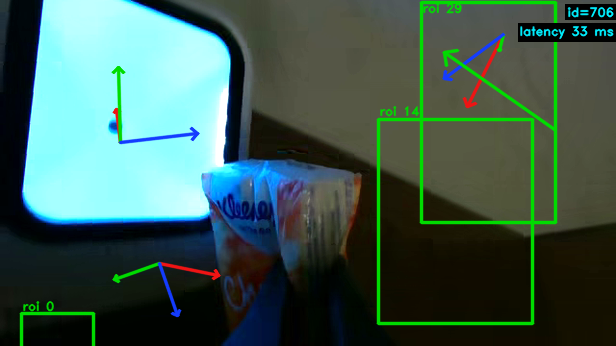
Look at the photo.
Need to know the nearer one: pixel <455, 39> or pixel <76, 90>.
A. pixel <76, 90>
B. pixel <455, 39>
A

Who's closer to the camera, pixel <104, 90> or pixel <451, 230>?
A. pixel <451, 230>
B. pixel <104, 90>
B

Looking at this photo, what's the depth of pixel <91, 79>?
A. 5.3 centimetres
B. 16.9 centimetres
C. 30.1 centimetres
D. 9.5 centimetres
D

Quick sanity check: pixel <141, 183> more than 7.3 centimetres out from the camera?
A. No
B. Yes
B

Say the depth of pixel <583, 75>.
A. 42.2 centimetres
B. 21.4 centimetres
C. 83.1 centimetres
B

